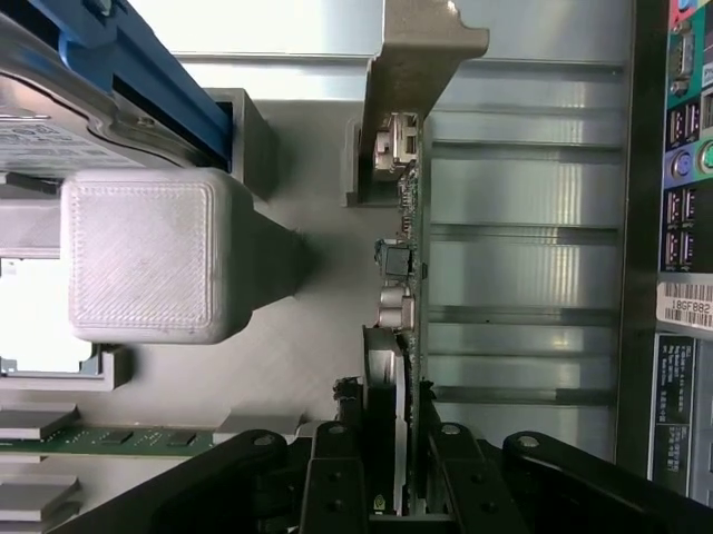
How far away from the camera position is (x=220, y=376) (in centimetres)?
21.0

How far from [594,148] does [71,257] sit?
220 millimetres

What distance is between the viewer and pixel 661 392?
0.20 metres

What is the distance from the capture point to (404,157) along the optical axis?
0.13m

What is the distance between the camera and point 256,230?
0.09 m

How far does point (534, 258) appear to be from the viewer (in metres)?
0.21

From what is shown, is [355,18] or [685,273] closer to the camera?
[685,273]

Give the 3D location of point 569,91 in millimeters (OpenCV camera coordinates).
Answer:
(103, -87, 208)

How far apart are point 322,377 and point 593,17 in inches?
8.49

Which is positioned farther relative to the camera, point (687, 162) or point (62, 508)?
point (62, 508)

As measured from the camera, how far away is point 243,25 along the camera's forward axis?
21.2 cm

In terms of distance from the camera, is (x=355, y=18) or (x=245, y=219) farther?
(x=355, y=18)

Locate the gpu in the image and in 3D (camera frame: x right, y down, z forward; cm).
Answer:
(406, 279), at (1.6, 0.2, 14.0)

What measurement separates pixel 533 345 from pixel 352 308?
90 millimetres

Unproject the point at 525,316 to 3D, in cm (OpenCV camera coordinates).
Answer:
(8.3, 2.1, 21.2)

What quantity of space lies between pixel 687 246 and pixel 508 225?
2.83 inches

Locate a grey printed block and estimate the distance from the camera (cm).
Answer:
(145, 256), 6.8 cm

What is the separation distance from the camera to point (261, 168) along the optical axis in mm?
192

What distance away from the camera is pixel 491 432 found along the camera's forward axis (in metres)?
0.21

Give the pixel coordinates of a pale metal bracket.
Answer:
[418, 67]
